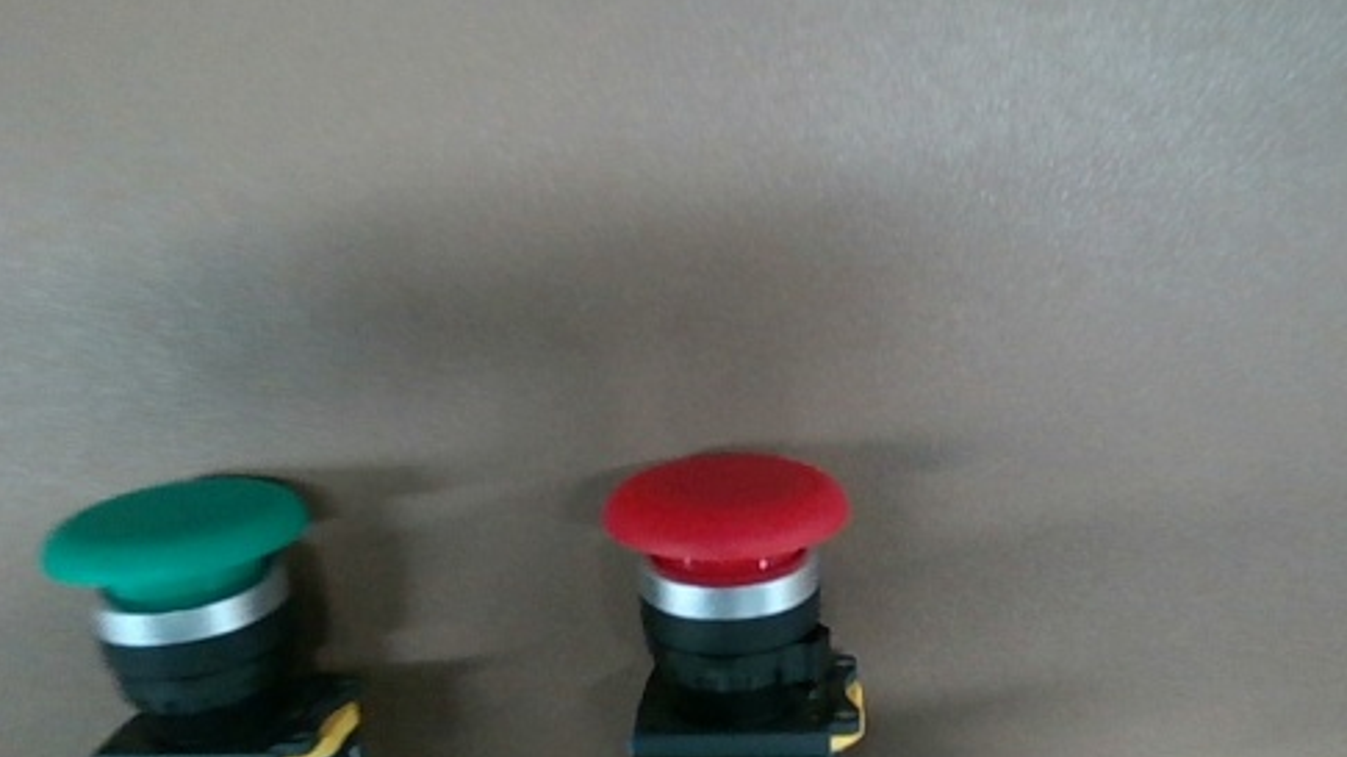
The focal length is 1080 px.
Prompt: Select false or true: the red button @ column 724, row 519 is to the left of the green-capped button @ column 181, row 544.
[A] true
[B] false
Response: [B]

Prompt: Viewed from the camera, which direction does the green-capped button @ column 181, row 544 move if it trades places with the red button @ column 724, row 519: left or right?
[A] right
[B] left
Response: [A]

